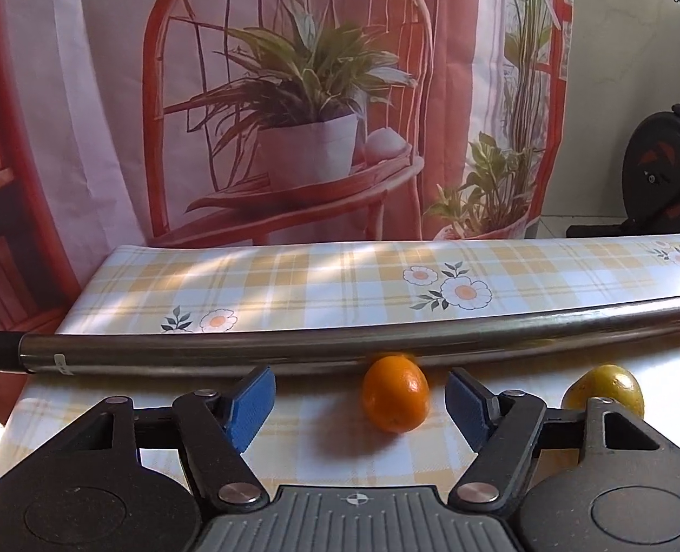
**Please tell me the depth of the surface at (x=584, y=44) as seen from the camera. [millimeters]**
1007 millimeters

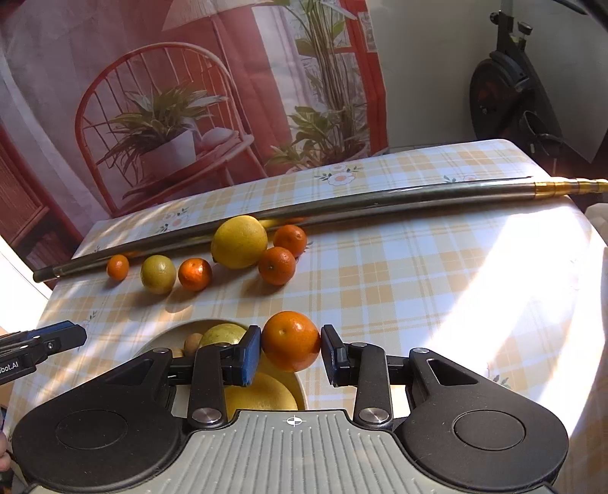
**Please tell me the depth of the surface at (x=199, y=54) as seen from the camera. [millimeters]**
503 millimeters

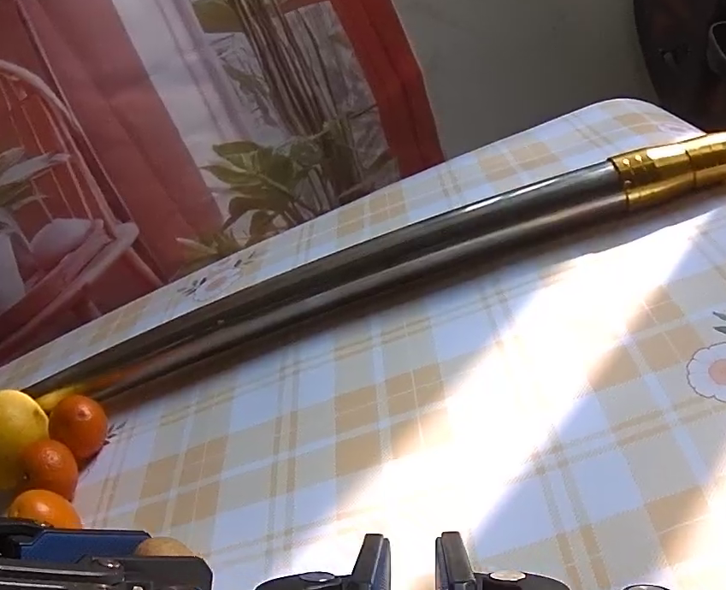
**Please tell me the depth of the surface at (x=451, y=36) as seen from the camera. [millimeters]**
1263 millimeters

